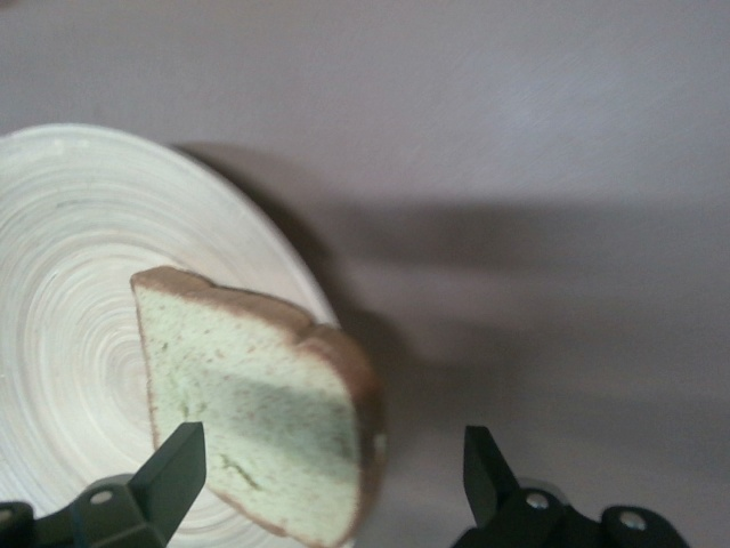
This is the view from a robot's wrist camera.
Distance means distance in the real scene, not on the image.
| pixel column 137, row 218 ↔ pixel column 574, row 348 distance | 8.5 inches |
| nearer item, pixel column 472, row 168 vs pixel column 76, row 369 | pixel column 472, row 168 |
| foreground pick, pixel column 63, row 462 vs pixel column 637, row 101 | pixel column 637, row 101 |
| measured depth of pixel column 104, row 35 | 9.4 inches |
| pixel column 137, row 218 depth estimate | 8.5 inches |
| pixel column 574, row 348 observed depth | 7.8 inches |
